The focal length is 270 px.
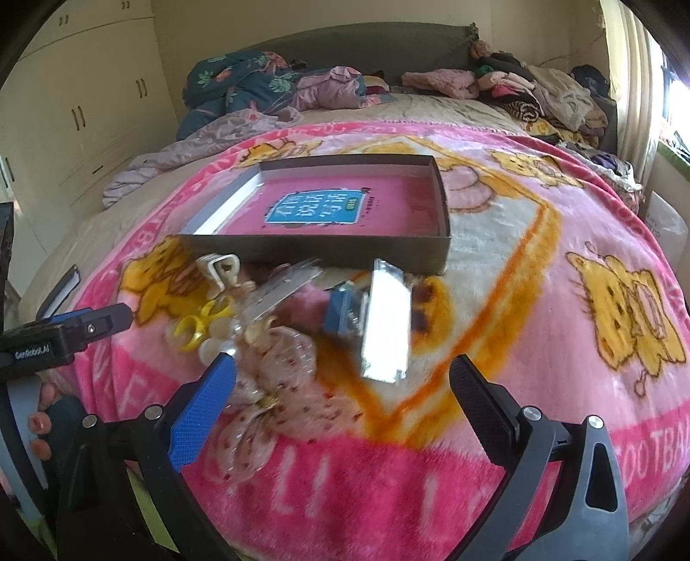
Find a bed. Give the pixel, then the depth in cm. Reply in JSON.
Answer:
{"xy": [452, 108], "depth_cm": 92.4}

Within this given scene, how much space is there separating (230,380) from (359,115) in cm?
108.4

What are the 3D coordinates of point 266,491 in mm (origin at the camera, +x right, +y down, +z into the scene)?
(-52, 140, 133)

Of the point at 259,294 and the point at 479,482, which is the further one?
the point at 259,294

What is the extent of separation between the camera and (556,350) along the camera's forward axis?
0.519 feet

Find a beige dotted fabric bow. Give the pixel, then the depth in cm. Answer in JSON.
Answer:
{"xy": [280, 358], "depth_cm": 16.2}

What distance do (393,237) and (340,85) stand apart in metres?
1.208

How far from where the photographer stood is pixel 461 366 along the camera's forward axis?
9.8 cm

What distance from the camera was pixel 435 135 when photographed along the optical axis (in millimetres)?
561

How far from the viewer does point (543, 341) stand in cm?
16.7

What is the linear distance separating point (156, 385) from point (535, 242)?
1.388 ft

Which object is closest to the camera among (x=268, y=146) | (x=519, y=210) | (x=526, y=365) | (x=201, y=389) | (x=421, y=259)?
(x=201, y=389)

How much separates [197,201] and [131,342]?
31.3cm

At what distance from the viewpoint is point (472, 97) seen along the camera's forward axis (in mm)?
1203

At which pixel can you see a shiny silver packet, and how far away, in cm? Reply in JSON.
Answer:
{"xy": [385, 319], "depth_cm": 18.0}

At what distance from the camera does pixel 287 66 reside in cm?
119.7

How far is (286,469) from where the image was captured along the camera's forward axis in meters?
0.142

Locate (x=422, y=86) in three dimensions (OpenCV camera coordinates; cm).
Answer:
(50.4, -124.3, 126.7)

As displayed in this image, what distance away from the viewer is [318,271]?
193 millimetres

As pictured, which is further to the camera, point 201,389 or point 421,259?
point 421,259
